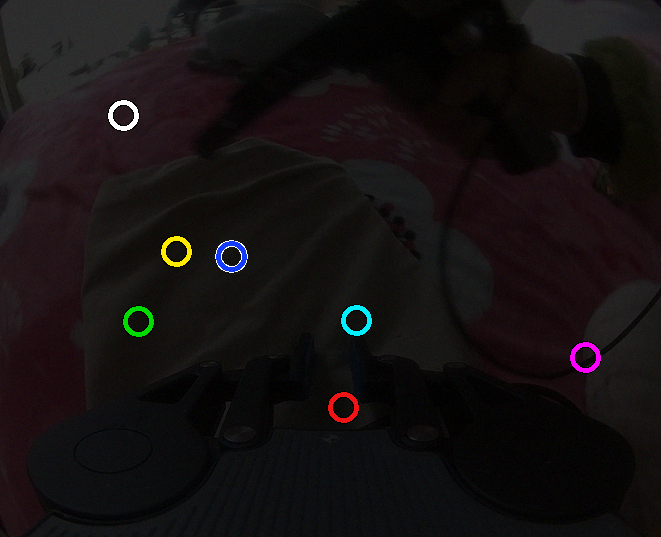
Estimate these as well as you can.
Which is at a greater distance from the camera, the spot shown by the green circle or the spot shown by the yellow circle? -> That would be the spot shown by the yellow circle.
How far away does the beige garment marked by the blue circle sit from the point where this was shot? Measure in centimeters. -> The beige garment marked by the blue circle sits about 17.7 cm away.
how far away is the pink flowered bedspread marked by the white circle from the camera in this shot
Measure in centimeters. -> Approximately 35.4 cm.
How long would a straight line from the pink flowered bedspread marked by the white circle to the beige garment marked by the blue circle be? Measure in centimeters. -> 39.4 cm
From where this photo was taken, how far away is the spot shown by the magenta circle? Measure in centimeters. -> Depth: 20.1 cm.
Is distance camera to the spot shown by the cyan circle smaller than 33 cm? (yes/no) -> Yes
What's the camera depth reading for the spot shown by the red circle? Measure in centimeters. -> Its depth is about 13.5 cm.
